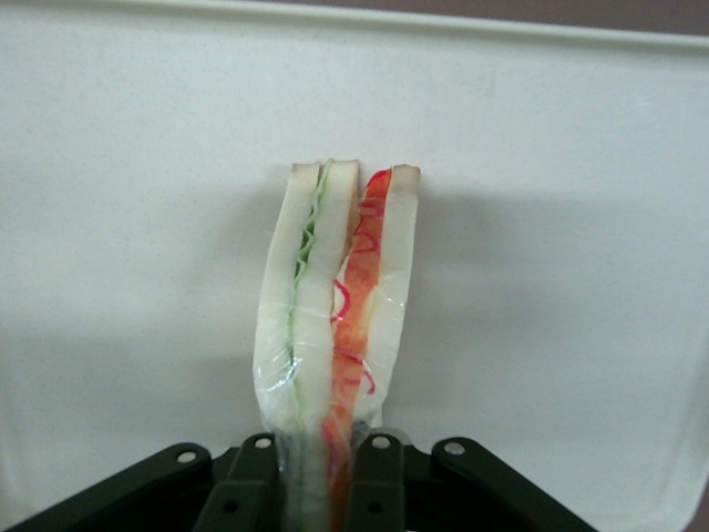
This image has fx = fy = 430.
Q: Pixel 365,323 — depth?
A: 5.1 inches
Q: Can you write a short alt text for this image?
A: A black gripper holds a wrapped sandwich over a white tray.
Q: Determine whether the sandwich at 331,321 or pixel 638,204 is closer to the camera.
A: The sandwich at 331,321
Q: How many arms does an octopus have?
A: An octopus has eight arms.
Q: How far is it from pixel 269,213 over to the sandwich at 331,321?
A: 2.9 inches
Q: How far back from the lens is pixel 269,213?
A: 7.2 inches
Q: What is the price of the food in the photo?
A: Can't tell from the photo.
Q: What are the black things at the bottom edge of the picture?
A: Gripper fingers
